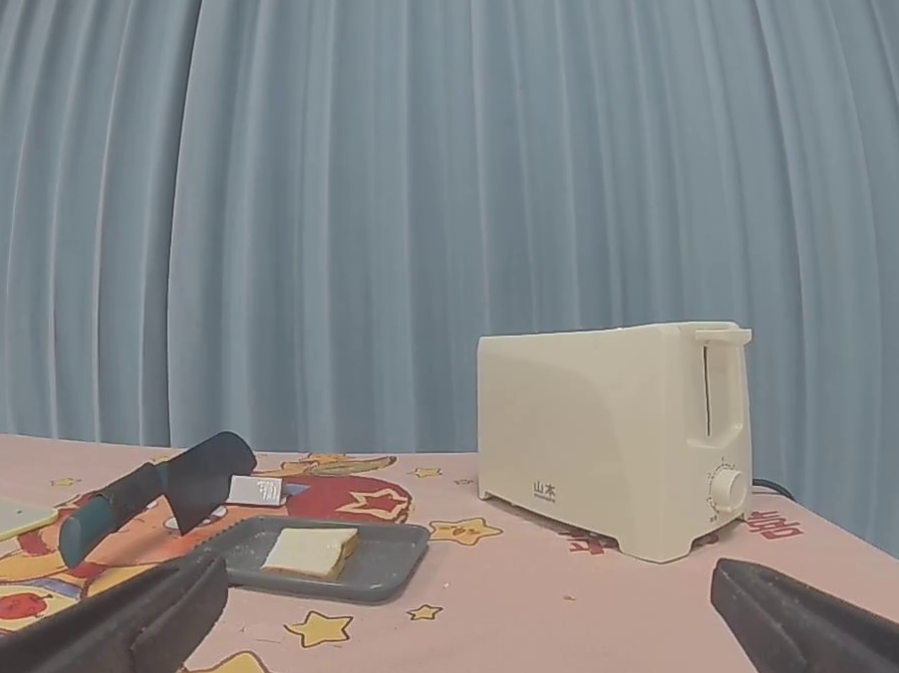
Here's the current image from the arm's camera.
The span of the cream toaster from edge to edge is 150 mm.
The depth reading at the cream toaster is 343 mm.
